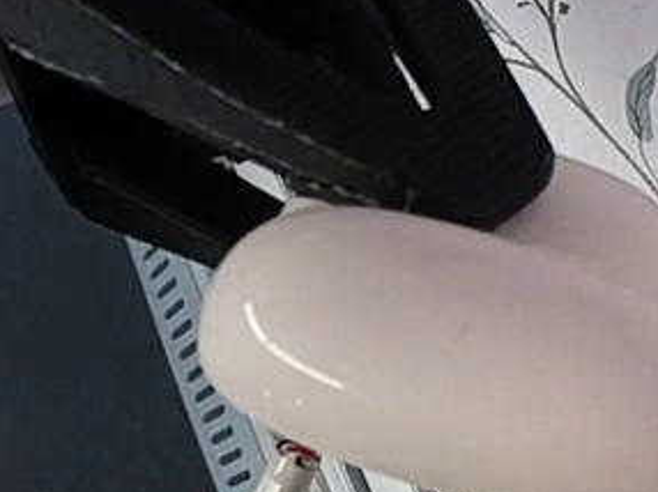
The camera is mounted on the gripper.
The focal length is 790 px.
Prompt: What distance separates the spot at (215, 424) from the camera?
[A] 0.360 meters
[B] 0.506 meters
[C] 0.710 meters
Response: A

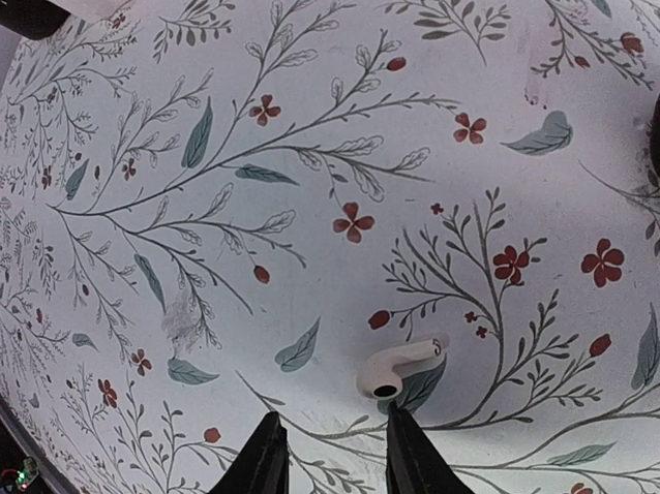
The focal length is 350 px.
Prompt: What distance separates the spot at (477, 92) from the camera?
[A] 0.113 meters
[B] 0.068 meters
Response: A

